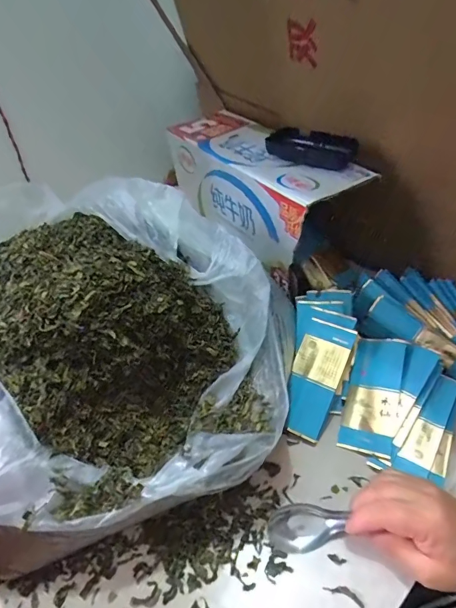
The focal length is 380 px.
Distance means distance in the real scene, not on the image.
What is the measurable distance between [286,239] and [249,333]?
146 mm

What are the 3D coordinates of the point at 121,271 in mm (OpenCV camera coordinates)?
(-95, -29, 340)

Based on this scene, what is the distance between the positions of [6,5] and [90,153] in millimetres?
262

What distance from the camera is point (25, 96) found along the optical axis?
748 mm

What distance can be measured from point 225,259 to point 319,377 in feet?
0.553

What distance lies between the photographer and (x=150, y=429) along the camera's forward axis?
14.29 inches

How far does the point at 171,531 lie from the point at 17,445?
0.164m

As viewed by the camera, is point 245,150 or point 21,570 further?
point 245,150

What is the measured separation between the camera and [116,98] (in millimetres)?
688

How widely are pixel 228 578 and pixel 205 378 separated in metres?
0.176

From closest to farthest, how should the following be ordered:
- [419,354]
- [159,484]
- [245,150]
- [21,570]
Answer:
1. [159,484]
2. [21,570]
3. [419,354]
4. [245,150]

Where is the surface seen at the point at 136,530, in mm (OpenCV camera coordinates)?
(-88, 217, 364)

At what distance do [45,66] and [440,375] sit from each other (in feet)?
2.718

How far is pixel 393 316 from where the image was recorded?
470 millimetres

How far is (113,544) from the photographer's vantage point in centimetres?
35.9

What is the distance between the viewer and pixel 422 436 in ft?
1.304

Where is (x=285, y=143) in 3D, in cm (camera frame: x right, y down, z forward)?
(7.7, -21.6, 51.2)

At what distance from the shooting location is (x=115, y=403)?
1.160 feet

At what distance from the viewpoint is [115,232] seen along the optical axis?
1.395ft

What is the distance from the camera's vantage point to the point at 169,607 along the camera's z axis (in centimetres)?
32.3

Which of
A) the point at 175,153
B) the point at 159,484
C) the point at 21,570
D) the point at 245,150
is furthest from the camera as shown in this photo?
the point at 175,153

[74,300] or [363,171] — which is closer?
[74,300]
